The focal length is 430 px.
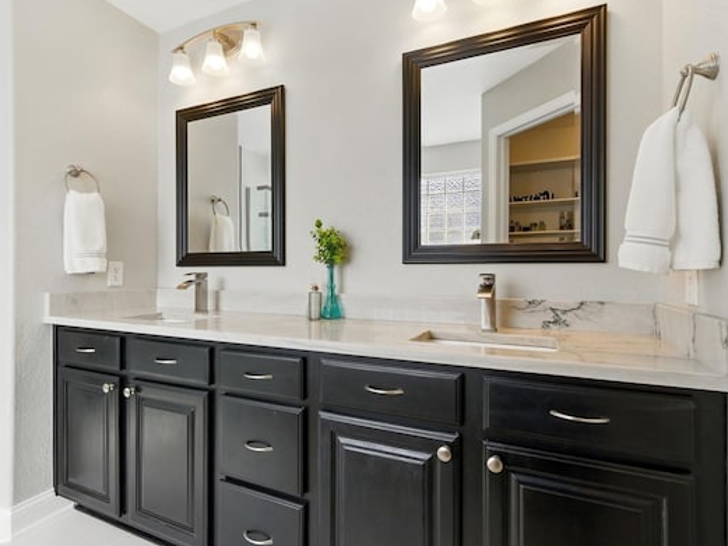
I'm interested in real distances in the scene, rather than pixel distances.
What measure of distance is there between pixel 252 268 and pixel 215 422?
878 millimetres

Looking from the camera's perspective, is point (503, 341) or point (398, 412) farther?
point (503, 341)

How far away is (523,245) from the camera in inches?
64.0

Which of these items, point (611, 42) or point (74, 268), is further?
point (74, 268)

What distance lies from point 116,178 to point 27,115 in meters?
0.48

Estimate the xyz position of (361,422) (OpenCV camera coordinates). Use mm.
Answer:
(-11, 437, 1238)

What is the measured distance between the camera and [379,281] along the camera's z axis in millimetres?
1864

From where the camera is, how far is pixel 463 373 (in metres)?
1.13

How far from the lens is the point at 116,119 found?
2.17 metres

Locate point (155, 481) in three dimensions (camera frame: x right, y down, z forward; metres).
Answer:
(-0.80, 0.80, 1.57)

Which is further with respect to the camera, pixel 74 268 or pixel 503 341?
pixel 74 268

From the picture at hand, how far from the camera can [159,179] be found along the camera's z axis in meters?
2.41

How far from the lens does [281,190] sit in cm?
205

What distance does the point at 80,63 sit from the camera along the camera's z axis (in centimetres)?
199

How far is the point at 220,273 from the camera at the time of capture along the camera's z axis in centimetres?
222

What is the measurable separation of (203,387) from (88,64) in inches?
67.7

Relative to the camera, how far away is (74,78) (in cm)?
197

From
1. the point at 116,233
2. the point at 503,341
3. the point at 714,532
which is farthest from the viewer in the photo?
the point at 116,233

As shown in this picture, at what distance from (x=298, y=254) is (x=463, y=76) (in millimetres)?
1038

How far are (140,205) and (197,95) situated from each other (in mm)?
684

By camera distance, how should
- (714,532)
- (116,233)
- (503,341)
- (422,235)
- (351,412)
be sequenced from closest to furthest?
(714,532)
(351,412)
(503,341)
(422,235)
(116,233)

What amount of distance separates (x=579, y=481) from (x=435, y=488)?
35 centimetres

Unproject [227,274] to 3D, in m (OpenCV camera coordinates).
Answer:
(-0.72, 0.01, 2.21)
